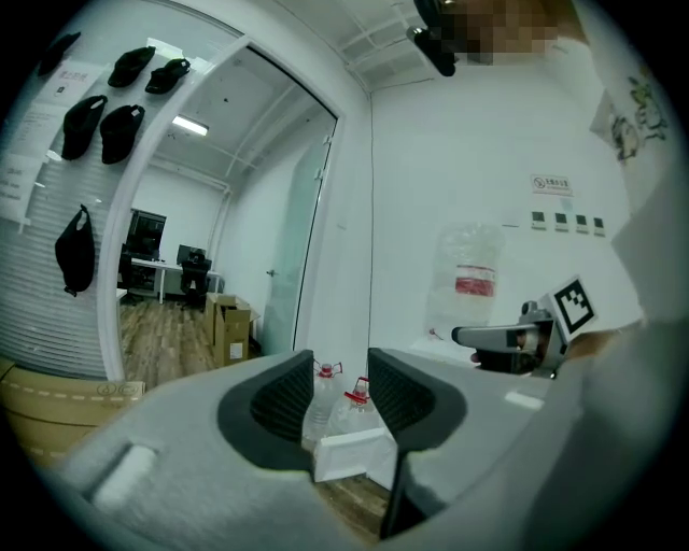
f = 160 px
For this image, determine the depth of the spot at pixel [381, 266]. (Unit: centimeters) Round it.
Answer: 94 centimeters.
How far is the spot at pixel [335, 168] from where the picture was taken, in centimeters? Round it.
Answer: 101 centimeters.
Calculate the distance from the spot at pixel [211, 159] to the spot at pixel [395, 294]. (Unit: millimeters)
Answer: 3960 millimeters.
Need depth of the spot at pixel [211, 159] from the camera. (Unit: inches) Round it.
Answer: 89 inches.
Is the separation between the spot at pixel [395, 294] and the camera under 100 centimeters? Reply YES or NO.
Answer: YES.
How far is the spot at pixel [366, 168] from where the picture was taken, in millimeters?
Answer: 1115 millimeters.
